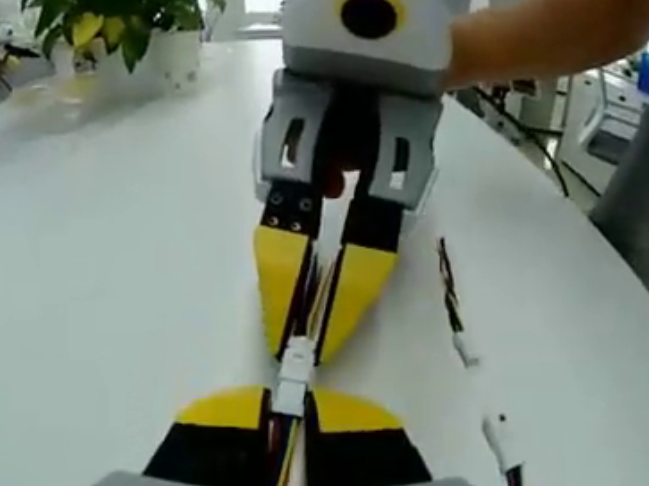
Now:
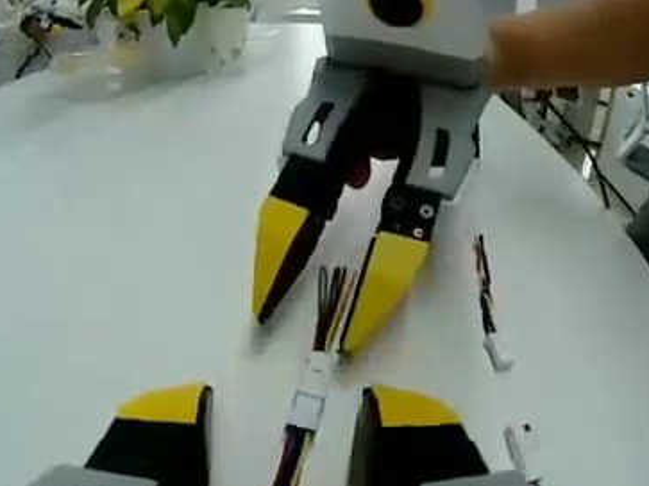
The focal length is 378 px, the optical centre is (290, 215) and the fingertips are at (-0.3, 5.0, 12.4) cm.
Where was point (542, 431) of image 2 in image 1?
[515, 422]
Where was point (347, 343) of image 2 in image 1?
[324, 354]
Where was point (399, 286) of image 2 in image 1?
[369, 295]
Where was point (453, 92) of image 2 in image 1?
[411, 100]
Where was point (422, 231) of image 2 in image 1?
[389, 242]
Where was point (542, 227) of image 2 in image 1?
[504, 224]
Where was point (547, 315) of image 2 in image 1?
[514, 308]
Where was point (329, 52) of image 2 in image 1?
[294, 67]
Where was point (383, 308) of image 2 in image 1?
[355, 317]
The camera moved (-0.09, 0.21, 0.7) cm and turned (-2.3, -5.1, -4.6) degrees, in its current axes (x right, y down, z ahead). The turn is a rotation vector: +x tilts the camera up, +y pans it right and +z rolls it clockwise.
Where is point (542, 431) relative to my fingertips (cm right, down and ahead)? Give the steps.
In image 1: (515, 422)
Lens distortion: too large to triangulate
Depth by eye ~ 10.7 cm
Right of the camera ~ 10.1 cm
Down from the camera ~ 8.6 cm
From the fingertips = (right, down, depth) - fingertips = (10.1, 8.6, 10.7) - (-0.3, 5.0, 12.4) = (10.4, 3.6, -1.7) cm
If I closed now, would that point be between the fingertips? no
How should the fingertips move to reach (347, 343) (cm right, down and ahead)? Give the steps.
In image 1: (324, 354)
Lens distortion: small
With the camera's turn undone = (324, 354) rotated by (2.3, 5.1, 4.6) degrees = (347, 342)
Parallax in y = 342 - 343 = -1 px, too small to triangulate
Depth by eye ~ 13.2 cm
Right of the camera ~ 2.1 cm
Down from the camera ~ 4.7 cm
From the fingertips = (right, down, depth) - fingertips = (2.1, 4.7, 13.2) - (-0.3, 5.0, 12.4) = (2.4, -0.3, 0.8) cm
If I closed now, would that point be between the fingertips? maybe
